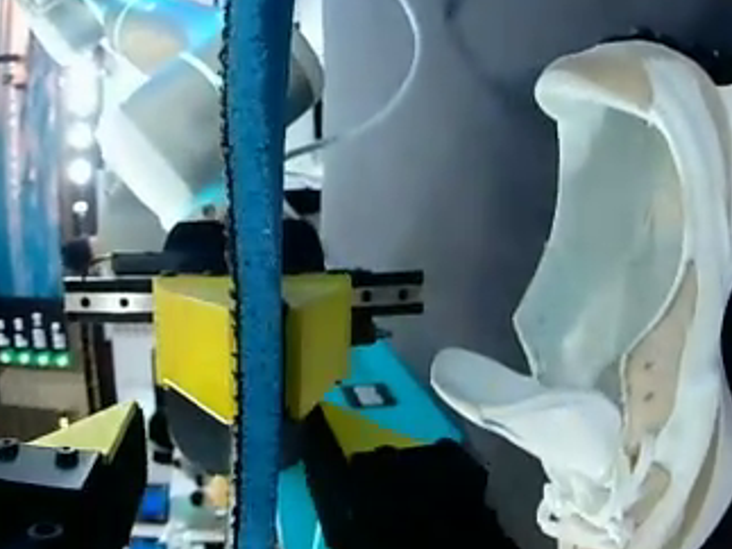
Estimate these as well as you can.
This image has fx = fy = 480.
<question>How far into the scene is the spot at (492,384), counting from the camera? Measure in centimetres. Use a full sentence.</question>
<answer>The spot at (492,384) has a depth from the camera of 17.9 cm.</answer>
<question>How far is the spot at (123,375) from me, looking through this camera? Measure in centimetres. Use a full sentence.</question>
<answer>Along the camera's viewing axis, the spot at (123,375) is 652.8 cm out.</answer>
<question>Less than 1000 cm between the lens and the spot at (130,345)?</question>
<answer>yes</answer>
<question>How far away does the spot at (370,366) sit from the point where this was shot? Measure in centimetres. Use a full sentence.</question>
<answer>Seen from the camera, the spot at (370,366) lies at a depth of 60.6 cm.</answer>
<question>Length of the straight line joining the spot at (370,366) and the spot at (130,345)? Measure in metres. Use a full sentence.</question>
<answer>The vector from the spot at (370,366) to the spot at (130,345) has a length of 6.886 m.</answer>
